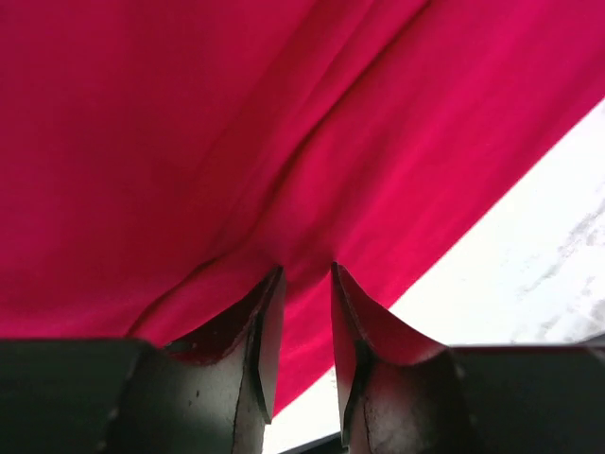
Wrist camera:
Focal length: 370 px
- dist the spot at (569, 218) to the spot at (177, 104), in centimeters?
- 22.8 centimeters
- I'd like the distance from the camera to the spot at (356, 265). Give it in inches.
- 6.5 inches
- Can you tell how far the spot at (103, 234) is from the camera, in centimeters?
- 11.5 centimeters
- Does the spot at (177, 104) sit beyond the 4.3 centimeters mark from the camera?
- yes
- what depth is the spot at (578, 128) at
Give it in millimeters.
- 177 millimeters
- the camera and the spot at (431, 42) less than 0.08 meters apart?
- no
